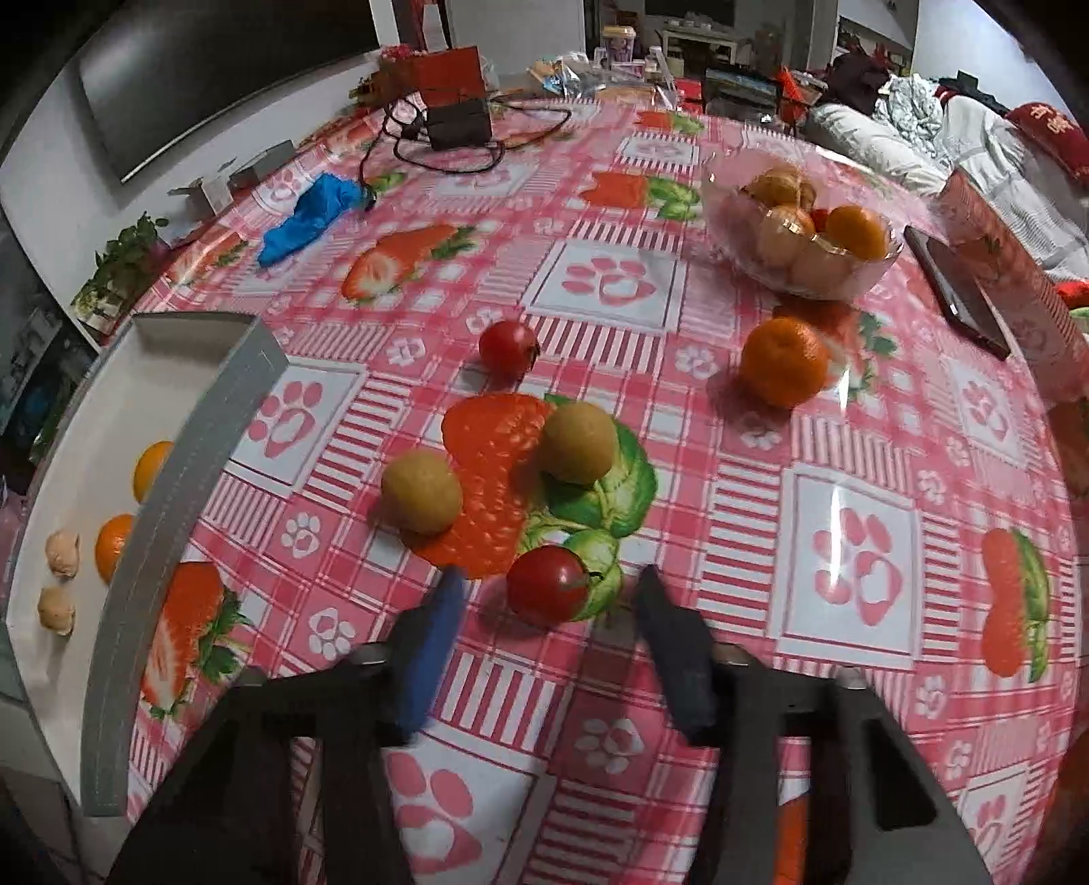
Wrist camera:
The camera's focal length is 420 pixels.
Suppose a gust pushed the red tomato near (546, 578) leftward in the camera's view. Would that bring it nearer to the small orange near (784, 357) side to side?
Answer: no
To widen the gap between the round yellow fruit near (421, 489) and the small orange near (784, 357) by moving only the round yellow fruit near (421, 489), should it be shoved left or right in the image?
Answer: left
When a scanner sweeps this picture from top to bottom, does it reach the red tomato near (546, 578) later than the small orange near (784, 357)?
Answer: yes
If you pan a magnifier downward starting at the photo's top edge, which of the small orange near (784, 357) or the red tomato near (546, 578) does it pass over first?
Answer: the small orange
